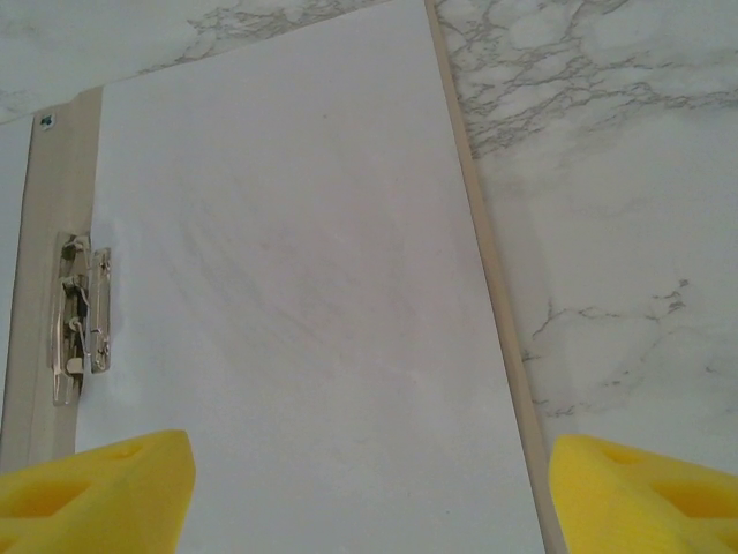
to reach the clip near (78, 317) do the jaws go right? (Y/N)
N
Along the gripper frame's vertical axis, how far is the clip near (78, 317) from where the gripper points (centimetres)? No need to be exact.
5 cm down
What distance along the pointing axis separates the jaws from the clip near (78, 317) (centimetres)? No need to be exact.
~15 cm
